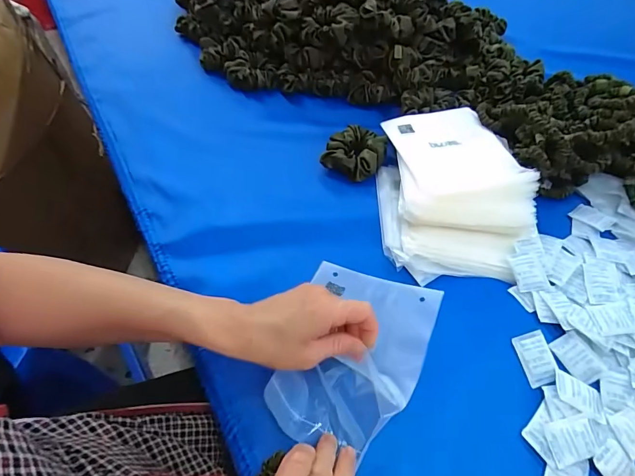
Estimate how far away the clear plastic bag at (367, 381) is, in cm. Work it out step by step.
Opposite edges: (383, 279), (314, 442)
Physical span ≈ 16.6 cm
Span in pixels = √((383 − 314)² + (442 − 279)²) = 177 px
Focal length ≈ 380 px
Depth = focal length × physical span ÷ span in pixels = 380 × 16.6 ÷ 177 = 35.6 cm
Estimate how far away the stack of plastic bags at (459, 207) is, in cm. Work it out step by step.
Opposite edges: (461, 107), (460, 276)
Physical span ≈ 21.3 cm
Span in pixels = √((461 − 460)² + (276 − 107)²) = 169 px
Depth = focal length × physical span ÷ span in pixels = 380 × 21.3 ÷ 169 = 47.9 cm
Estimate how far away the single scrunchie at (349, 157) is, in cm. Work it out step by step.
Opposite edges: (328, 138), (382, 164)
Physical span ≈ 8.2 cm
Span in pixels = √((382 − 328)² + (164 − 138)²) = 60 px
Depth = focal length × physical span ÷ span in pixels = 380 × 8.2 ÷ 60 = 51.9 cm
